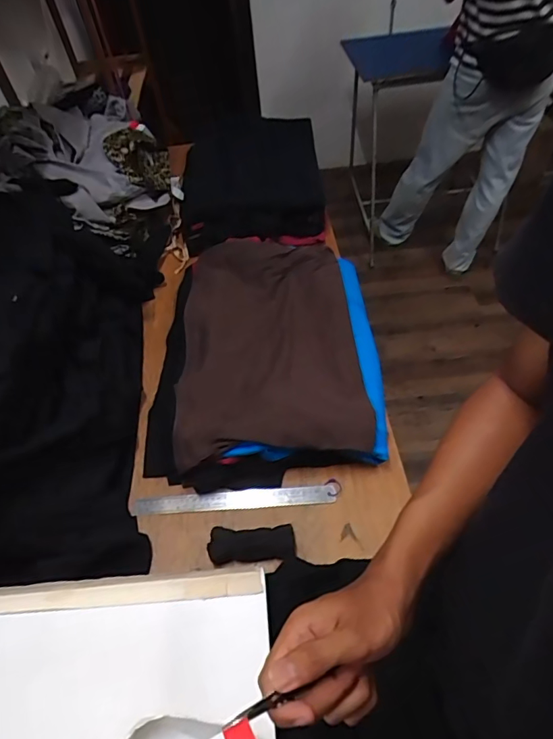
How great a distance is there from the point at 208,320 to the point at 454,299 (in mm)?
1542

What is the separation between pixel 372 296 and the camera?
2129 millimetres

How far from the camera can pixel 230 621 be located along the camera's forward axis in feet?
1.677

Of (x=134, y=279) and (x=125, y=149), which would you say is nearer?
(x=134, y=279)

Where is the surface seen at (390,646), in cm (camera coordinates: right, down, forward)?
(8.1, 19.7, 34.3)

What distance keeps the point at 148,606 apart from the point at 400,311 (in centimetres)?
178.5

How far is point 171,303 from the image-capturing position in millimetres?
1051

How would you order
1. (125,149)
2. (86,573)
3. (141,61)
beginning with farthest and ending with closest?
1. (141,61)
2. (125,149)
3. (86,573)

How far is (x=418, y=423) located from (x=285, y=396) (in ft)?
3.392

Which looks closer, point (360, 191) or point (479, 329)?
point (479, 329)

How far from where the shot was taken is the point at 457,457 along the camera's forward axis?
440mm

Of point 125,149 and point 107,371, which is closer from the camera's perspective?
point 107,371

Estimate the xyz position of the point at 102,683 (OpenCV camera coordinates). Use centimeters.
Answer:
(-17.7, 31.8, 48.0)

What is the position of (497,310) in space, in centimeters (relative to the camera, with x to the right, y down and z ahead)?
(96.0, -26.0, 206.6)

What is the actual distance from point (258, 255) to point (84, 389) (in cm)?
48.2

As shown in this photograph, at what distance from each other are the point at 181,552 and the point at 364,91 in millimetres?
2246

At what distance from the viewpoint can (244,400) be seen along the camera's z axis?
80.4 centimetres

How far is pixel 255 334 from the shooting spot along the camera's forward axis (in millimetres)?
917

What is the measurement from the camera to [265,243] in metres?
1.076

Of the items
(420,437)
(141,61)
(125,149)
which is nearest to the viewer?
(125,149)

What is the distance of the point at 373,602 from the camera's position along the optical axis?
356mm

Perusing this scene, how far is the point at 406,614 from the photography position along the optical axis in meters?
0.361

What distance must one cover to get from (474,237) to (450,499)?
1.906 m
